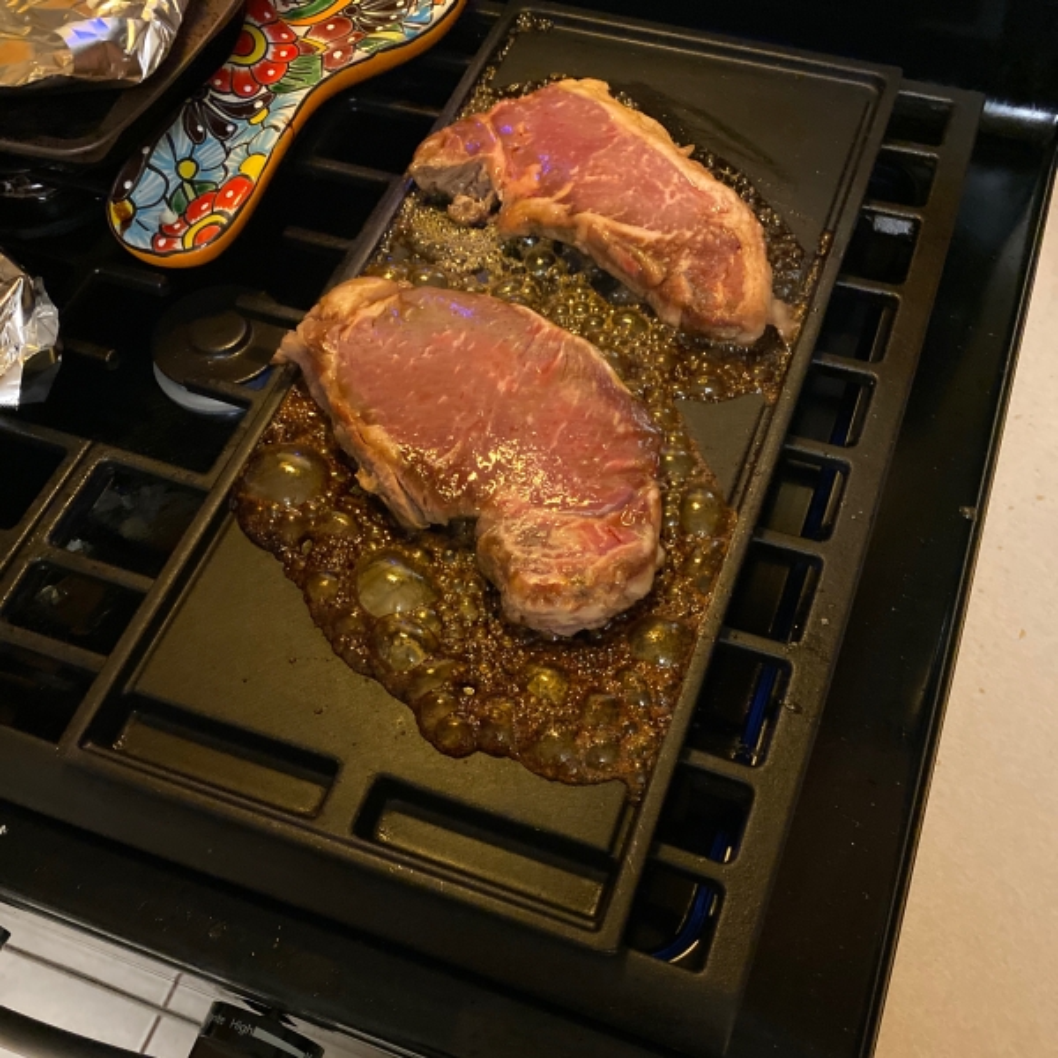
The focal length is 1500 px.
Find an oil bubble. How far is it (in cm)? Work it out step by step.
Location: (286, 475)
Edges: (242, 480), (327, 471)
Apparent span = sqrt((327 - 242)^2 + (480 - 471)^2) = 85 px
Actual span ≈ 3.8 cm
Distance from the camera = focal length * actual span / apparent span = 1500 * 3.8 / 85 = 67.1 cm
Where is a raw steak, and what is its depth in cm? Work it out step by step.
Location: (492, 441)
Edges: (327, 297), (651, 579)
Apparent span = sqrt((651 - 327)^2 + (579 - 297)^2) = 430 px
Actual span ≈ 19.3 cm
Distance from the camera = focal length * actual span / apparent span = 1500 * 19.3 / 430 = 67.3 cm
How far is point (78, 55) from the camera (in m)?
0.690
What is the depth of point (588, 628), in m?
0.644
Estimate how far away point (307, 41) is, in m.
0.787
